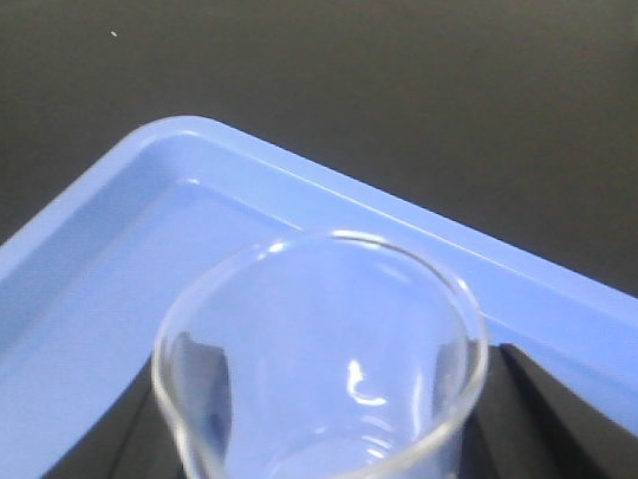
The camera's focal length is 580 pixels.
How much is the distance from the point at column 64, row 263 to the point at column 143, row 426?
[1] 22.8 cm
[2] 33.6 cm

[1] 22.8 cm

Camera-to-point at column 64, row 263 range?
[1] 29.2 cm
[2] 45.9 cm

[1] 29.2 cm

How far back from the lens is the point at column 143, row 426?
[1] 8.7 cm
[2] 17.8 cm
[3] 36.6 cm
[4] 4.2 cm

[1] 8.7 cm

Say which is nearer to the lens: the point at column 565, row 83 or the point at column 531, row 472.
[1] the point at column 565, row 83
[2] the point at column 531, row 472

[2] the point at column 531, row 472

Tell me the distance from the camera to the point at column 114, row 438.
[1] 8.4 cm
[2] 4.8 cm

[1] 8.4 cm

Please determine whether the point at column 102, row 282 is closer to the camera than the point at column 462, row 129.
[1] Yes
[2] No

[1] Yes

